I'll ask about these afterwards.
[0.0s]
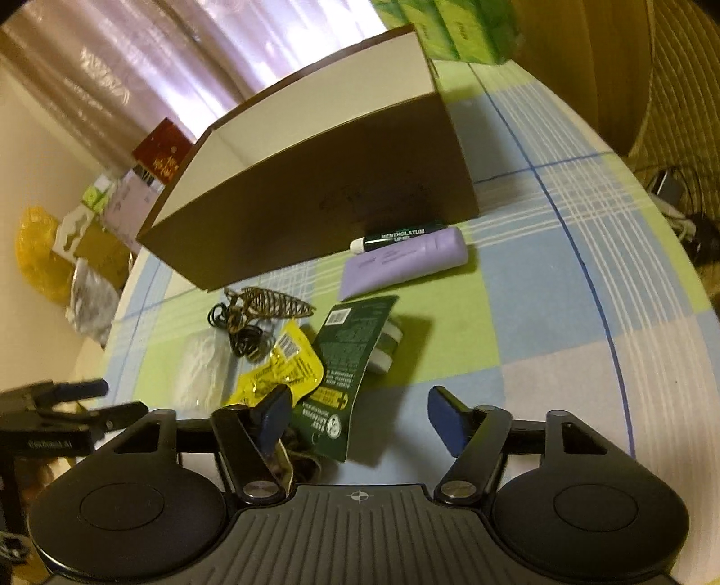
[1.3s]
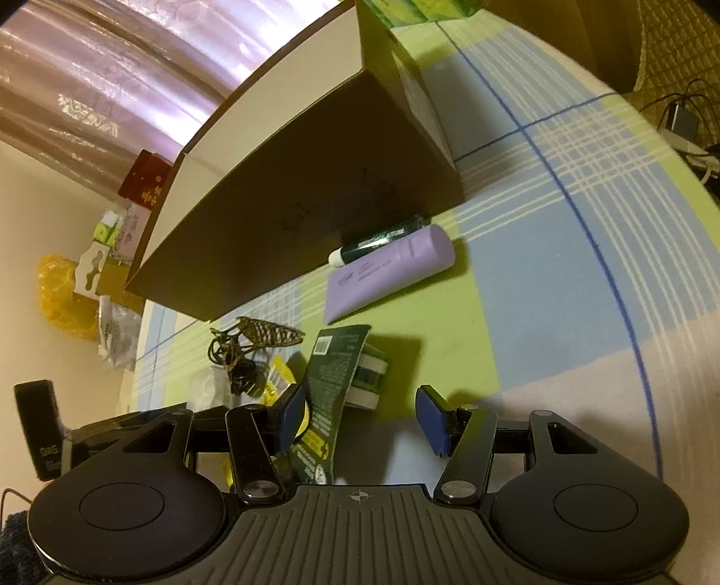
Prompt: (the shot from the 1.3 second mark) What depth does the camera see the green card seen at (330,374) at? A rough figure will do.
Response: 197 millimetres

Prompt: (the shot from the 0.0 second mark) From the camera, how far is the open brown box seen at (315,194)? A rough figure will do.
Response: 254 millimetres

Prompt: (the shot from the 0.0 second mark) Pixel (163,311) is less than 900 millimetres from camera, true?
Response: yes

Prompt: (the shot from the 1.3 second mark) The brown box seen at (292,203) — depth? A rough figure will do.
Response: 216 millimetres

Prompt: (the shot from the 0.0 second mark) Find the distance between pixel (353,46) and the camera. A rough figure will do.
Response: 326 millimetres

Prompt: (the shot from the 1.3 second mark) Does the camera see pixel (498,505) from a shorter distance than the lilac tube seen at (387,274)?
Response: yes

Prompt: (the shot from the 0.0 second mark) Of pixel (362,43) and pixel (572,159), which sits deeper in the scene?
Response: pixel (362,43)

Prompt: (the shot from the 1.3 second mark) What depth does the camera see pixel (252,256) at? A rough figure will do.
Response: 271 millimetres

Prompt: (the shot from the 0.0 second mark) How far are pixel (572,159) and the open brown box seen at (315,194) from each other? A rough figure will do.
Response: 236 millimetres

